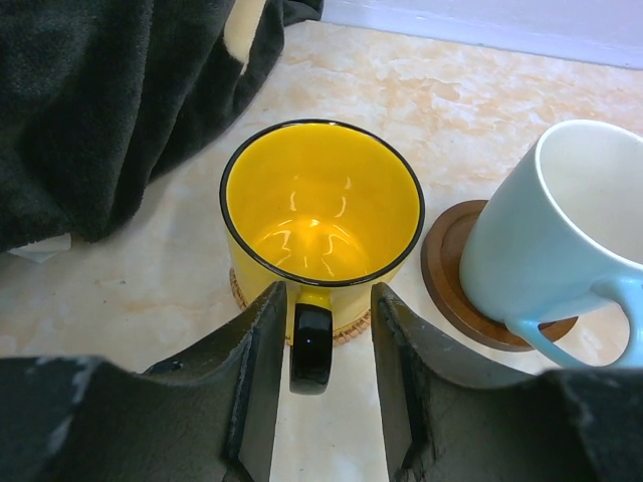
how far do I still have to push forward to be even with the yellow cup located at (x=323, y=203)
around 7.9 cm
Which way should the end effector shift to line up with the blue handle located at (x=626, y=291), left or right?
right
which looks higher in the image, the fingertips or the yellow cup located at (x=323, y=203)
the yellow cup located at (x=323, y=203)
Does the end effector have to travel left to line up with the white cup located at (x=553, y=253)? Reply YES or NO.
NO
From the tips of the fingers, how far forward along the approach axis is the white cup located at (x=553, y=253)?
around 2.3 cm
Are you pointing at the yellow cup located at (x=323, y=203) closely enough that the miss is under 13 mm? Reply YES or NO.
NO
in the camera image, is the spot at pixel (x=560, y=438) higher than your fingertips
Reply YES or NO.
NO
